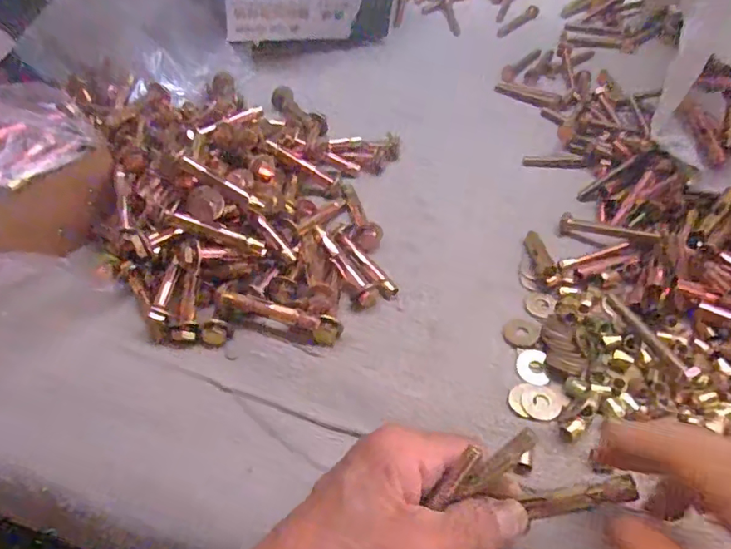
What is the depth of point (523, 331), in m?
0.323
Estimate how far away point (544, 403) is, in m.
0.291
